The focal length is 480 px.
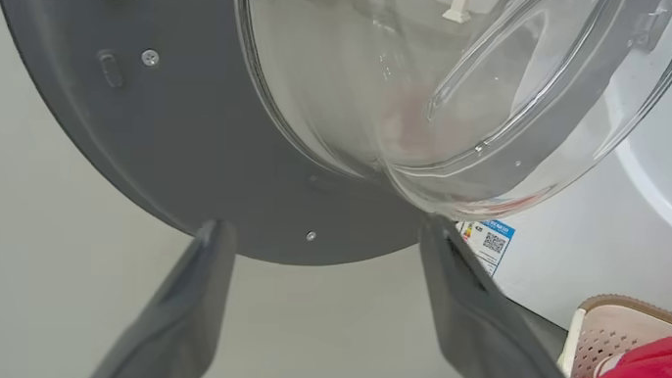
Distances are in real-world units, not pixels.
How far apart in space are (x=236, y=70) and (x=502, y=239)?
0.490 m

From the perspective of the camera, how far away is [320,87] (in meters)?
0.212

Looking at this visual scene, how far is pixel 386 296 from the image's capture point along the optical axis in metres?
0.620

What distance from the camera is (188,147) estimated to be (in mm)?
224

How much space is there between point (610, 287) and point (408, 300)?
0.233 m

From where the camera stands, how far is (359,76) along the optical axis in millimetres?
206

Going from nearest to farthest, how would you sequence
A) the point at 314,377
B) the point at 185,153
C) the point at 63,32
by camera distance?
the point at 63,32 < the point at 185,153 < the point at 314,377

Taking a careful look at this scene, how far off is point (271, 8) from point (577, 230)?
1.574ft

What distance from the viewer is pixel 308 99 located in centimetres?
21.8

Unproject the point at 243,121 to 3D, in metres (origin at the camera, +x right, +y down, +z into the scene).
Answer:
(-0.045, -0.032, 0.229)

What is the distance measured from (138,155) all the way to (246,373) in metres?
0.367

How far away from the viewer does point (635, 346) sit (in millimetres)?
532

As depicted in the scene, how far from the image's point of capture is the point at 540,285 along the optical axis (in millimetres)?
616

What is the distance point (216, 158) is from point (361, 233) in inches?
5.74

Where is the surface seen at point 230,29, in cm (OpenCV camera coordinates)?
(-4.4, -6.5, 19.4)

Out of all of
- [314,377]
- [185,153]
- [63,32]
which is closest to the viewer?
[63,32]

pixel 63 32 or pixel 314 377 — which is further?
pixel 314 377

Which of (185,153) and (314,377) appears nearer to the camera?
(185,153)

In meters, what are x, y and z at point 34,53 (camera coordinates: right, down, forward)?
(-0.111, -0.050, 0.173)

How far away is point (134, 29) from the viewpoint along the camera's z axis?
17.6 centimetres

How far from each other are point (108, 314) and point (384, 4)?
0.482 m

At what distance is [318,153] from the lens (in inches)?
9.77
